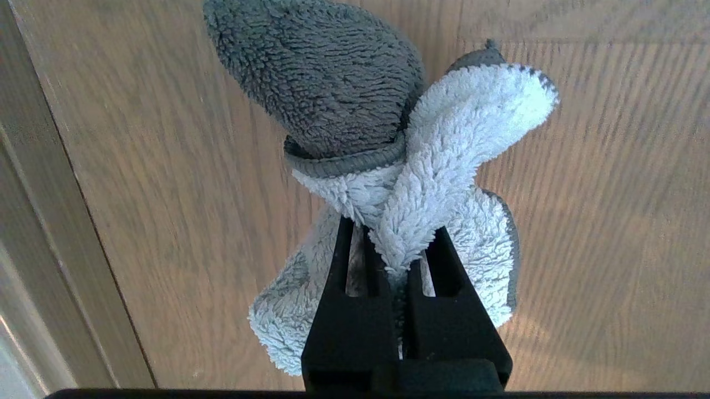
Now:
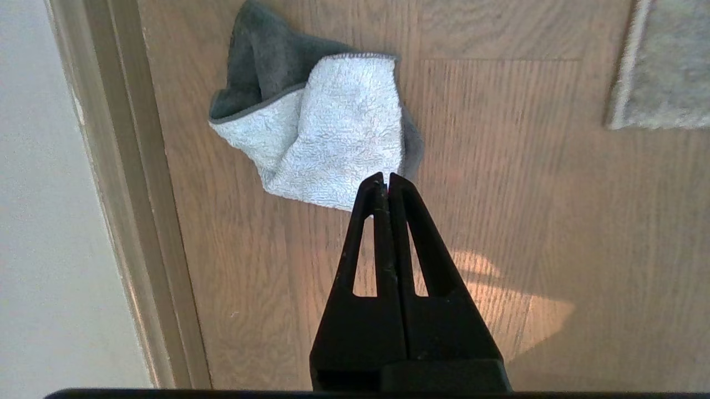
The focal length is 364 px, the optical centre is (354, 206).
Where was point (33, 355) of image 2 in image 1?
out of view
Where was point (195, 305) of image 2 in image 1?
[147, 361]
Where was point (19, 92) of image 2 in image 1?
out of view
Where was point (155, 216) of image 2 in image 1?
[67, 268]
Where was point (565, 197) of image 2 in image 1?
[661, 246]
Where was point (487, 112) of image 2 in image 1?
[560, 125]
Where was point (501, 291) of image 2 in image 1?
[549, 359]
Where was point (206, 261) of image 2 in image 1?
[154, 314]
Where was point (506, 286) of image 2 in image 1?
[557, 353]
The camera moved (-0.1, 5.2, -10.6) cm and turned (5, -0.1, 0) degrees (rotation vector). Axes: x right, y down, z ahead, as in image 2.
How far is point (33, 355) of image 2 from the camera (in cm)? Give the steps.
In image 1: out of view, so can't triangulate
Estimated depth: about 24.3 cm
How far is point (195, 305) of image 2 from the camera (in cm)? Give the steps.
In image 1: (147, 361)
Lens distortion: small
Without the rotation = (147, 361) rotated by (-5, 0.1, 0) degrees = (139, 400)
Disparity in y = 400 - 305 = 95 px
Pixels from centre = 400 - 206 = 194 px
Depth = (focal length * move down - pixels from centre * move ahead) / disparity = (364 * 5.2 - 194 * (-10.6)) / 95 = (1892.8 - (-2056.4)) / 95 = 3949.2 / 95 = 41.6 cm
